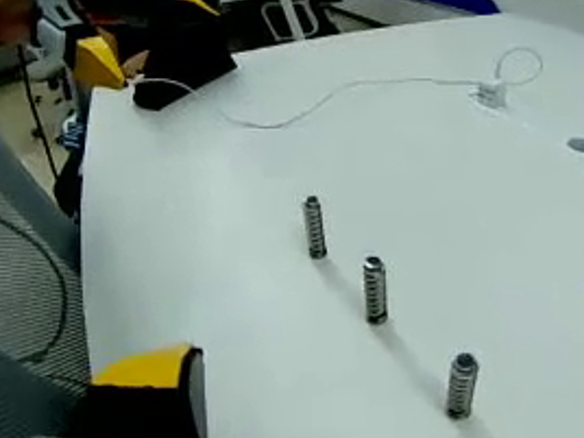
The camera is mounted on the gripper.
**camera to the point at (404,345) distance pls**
317 mm

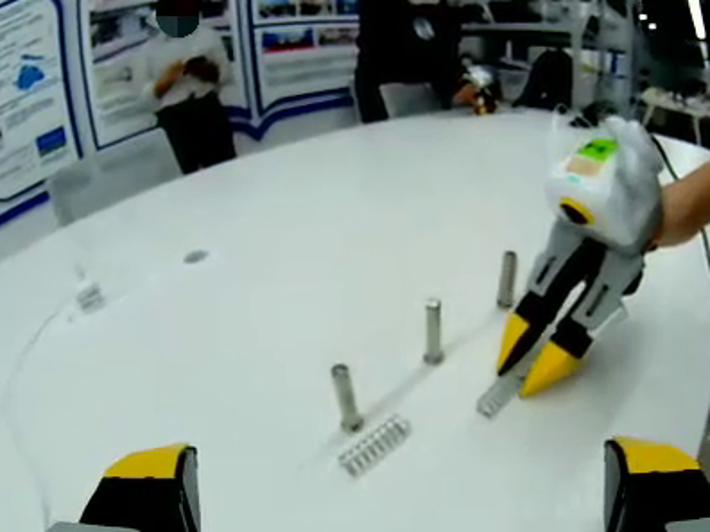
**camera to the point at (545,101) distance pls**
1839 mm

